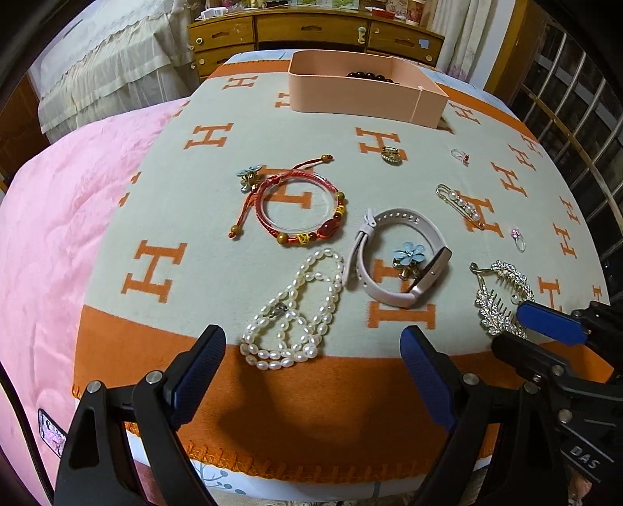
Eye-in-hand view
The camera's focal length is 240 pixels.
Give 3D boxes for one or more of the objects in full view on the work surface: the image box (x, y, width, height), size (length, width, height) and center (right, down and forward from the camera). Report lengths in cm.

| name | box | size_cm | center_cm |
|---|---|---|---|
| pink smart watch band | [345, 208, 107, 100] | [7.4, 5.7, 2.4] | [5.6, -0.3, 14.2] |

